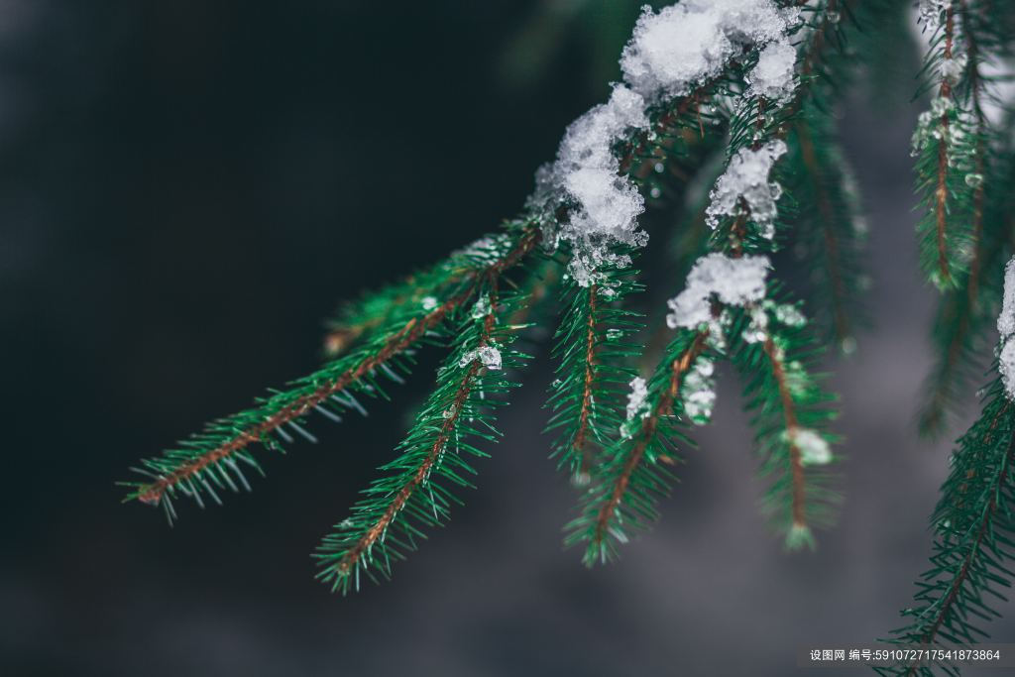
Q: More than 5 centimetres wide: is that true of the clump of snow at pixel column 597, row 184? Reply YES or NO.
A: NO
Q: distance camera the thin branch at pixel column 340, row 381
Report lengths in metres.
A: Around 0.212 metres
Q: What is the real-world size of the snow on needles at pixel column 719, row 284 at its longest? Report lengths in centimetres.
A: Around 3.1 centimetres
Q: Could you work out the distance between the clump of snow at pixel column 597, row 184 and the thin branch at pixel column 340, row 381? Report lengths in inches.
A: Around 3.8 inches
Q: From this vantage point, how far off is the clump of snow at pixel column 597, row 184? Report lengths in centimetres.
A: Around 20.5 centimetres
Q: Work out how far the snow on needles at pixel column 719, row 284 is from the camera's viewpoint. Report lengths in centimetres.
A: Around 18.4 centimetres
